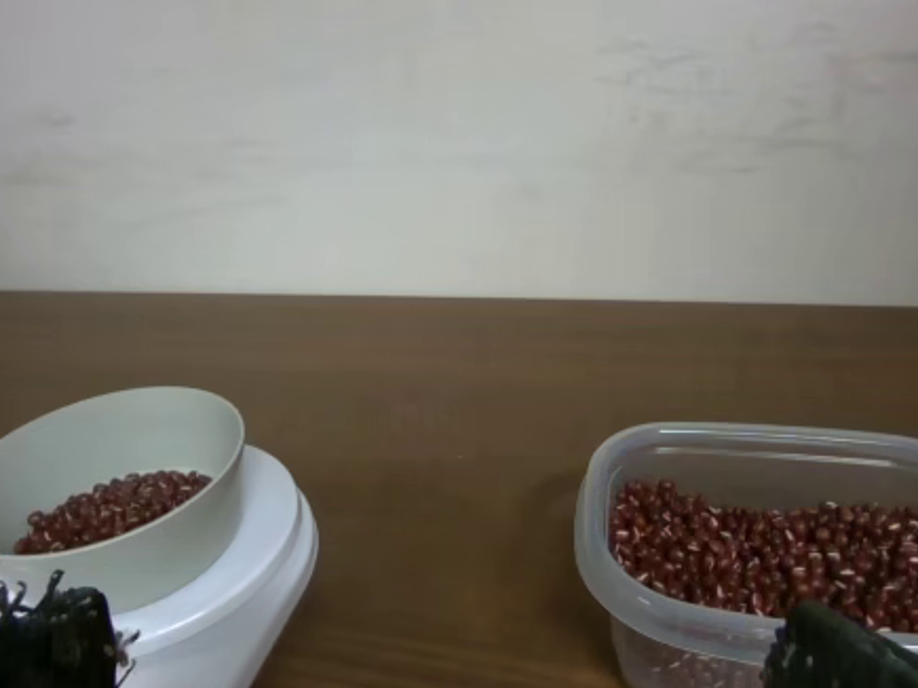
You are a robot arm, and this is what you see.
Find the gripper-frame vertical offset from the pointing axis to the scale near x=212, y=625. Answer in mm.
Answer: 138 down
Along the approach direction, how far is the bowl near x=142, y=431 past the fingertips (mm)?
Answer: 229
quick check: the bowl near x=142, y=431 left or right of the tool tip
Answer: left
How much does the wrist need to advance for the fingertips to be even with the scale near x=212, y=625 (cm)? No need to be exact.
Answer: 14
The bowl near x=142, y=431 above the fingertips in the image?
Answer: yes
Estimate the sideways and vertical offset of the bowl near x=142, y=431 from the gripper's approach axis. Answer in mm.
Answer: 157 left, 96 down
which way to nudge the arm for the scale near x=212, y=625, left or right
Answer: left
